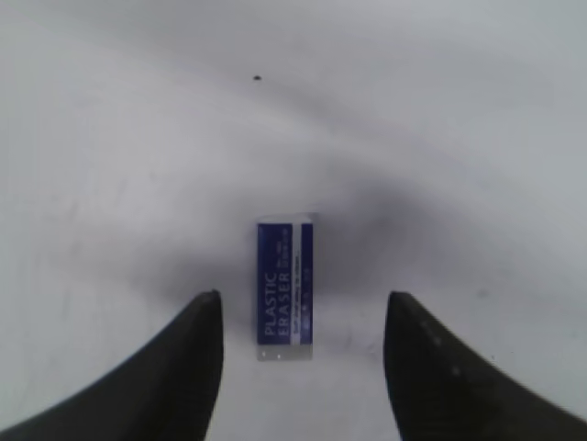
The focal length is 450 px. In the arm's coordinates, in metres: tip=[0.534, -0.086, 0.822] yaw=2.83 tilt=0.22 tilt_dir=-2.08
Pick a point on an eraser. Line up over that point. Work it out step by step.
Eraser: pixel (286, 285)
Going straight down, the gripper lands at: (297, 291)
Gap right in the image ~ -0.004 m
Gap up in the image ~ 0.002 m
Image right, in the arm's axes = (cos(yaw), sin(yaw)) = (cos(2.83), sin(2.83)) = (-0.952, 0.307)
Image up, in the arm's axes = (-sin(yaw), cos(yaw)) = (-0.307, -0.952)
Move = gap right * image right + gap up * image up = -0.004 * (-0.952, 0.307) + 0.002 * (-0.307, -0.952) = (0.003, -0.003) m
Target = tip + move = (0.534, -0.086) + (0.003, -0.003) = (0.537, -0.089) m
Distance to move = sqrt(0.003**2 + (-0.003)**2) = 0.004 m
Lined up already (within 0.02 m)? 0.004 < 0.02, so yes
